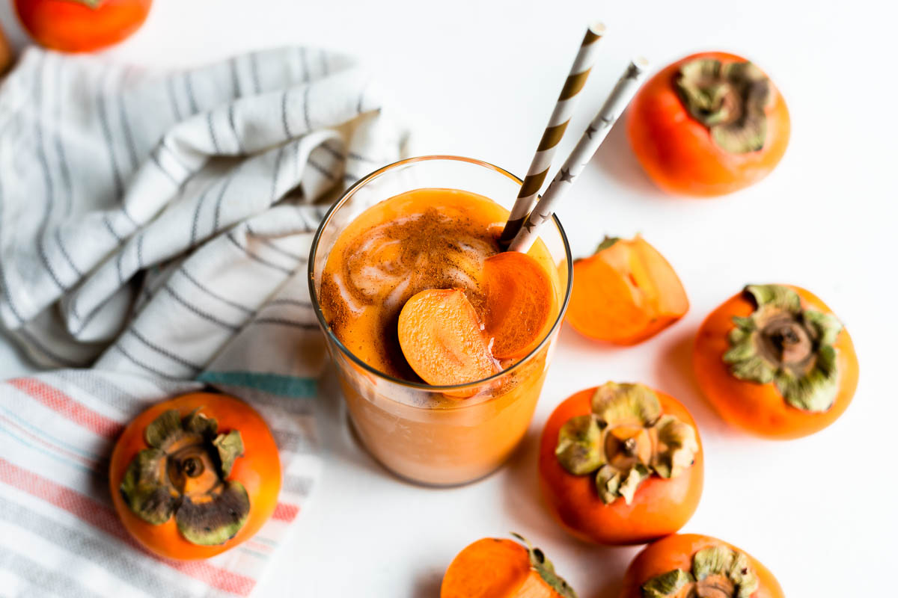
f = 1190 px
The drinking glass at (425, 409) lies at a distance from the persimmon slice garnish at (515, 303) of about 4.8 cm.
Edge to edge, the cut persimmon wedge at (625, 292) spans 4.4 cm.
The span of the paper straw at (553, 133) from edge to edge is 0.5 cm.
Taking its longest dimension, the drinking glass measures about 12.0 cm.
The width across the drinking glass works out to 8.3 cm.
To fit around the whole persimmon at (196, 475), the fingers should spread 6.6 cm.
